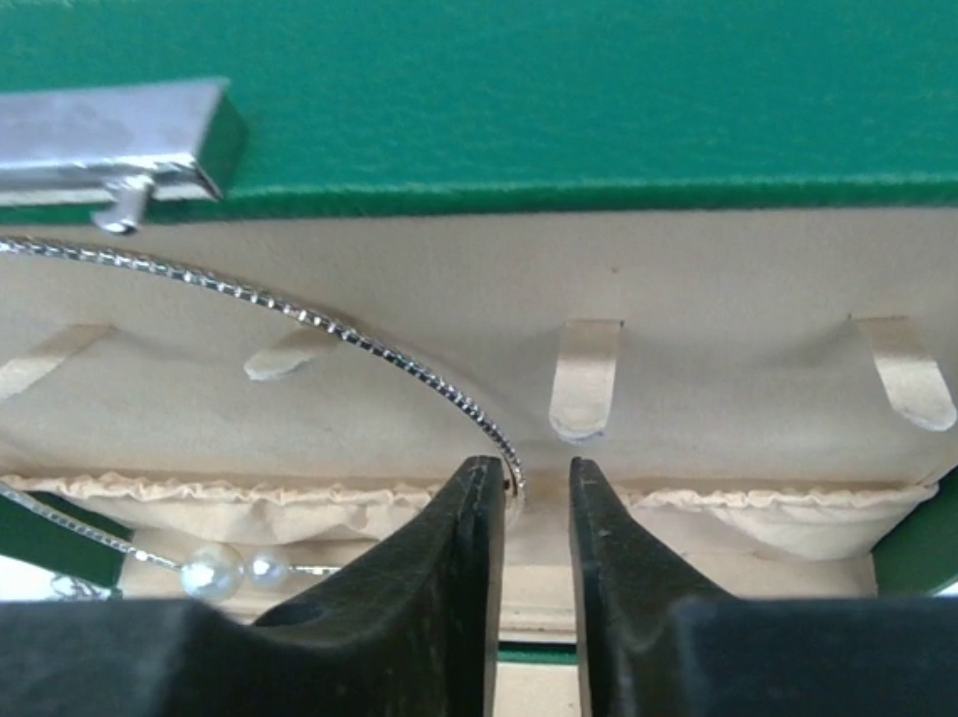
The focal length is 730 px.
Relative to the gripper, the pearl at <212, 571> is on the left.
From where the picture was taken, the pearl at <212, 571> is about 0.185 m away.
